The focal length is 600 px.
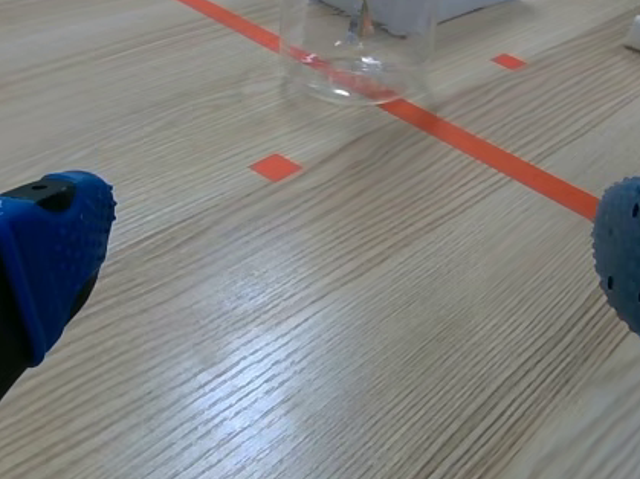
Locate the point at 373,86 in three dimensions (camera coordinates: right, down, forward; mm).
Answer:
(32, -91, 355)

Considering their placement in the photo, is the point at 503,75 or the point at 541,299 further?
the point at 503,75

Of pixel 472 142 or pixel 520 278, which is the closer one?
pixel 520 278

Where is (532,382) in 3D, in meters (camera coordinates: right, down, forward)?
(0.076, 0.051, 0.221)

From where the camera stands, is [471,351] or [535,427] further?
[471,351]

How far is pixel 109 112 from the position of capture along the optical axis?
34.1cm

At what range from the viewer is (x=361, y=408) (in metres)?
0.21

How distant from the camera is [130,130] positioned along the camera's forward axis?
32.8 centimetres

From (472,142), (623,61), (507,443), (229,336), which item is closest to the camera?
(507,443)

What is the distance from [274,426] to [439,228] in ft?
0.42

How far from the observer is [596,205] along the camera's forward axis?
0.30m

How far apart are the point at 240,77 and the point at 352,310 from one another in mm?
207

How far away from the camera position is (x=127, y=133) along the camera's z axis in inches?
12.82

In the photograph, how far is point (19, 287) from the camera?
0.08 metres

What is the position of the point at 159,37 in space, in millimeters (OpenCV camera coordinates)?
(-116, -147, 423)

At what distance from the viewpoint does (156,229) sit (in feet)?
0.88

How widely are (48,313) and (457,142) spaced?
0.935 feet

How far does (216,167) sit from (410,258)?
0.366ft

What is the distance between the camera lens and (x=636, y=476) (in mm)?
196

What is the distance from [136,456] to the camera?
0.19 m

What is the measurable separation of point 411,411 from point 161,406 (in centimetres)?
8.5

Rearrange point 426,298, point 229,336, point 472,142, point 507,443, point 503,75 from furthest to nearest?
point 503,75 > point 472,142 > point 426,298 > point 229,336 > point 507,443

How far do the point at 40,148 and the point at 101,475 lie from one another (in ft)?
0.63
